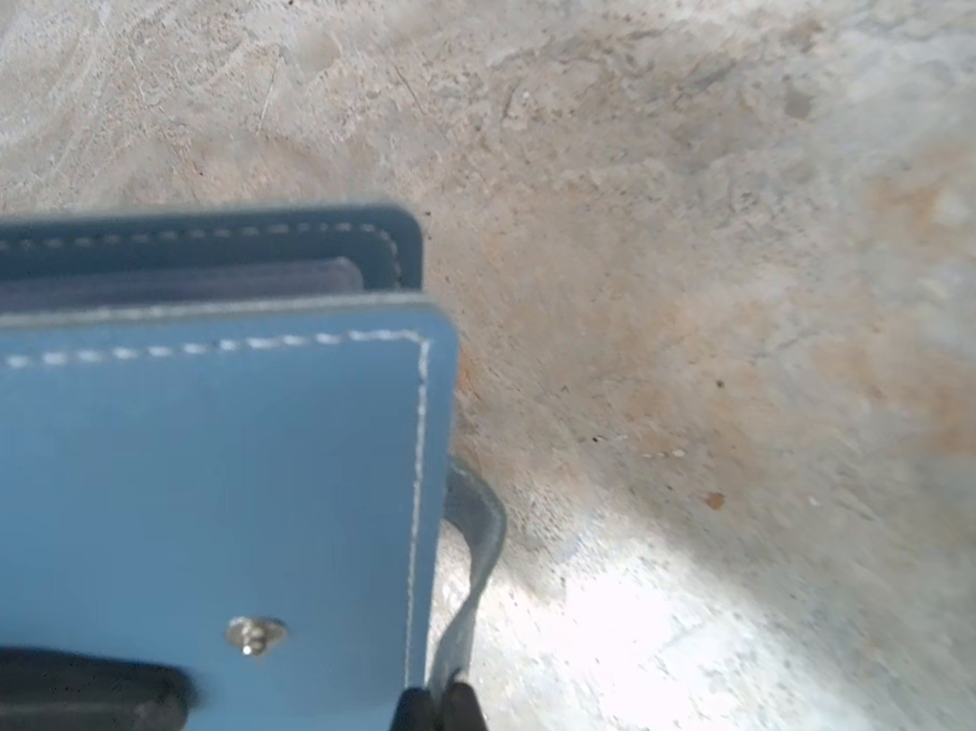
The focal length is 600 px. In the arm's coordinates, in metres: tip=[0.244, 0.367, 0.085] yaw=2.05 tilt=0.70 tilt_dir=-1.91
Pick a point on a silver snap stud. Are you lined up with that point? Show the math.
Silver snap stud: at (257, 636)
Spot straight below the gripper: (554, 590)
Gap right in the picture ≈ -0.017 m
Gap up in the picture ≈ 0.015 m, after correcting for the viewing angle (in raw pixels, the point is below the landing spot)
Picture right, in the arm's axes = (cos(yaw), sin(yaw)) = (cos(2.05), sin(2.05)) = (-0.461, 0.887)
Picture up, in the arm's axes = (-sin(yaw), cos(yaw)) = (-0.887, -0.461)
Move = gap right × picture right + gap up × picture up = -0.017 × (-0.461, 0.887) + 0.015 × (-0.887, -0.461) = (-0.005, -0.022) m
Target = tip + move = (0.244, 0.367) + (-0.005, -0.022) = (0.239, 0.345) m
Length of the move = √((-0.005)² + (-0.022)²) = 0.023 m
Lined up (within 0.02 m)? 0.023 ≥ 0.02, so no
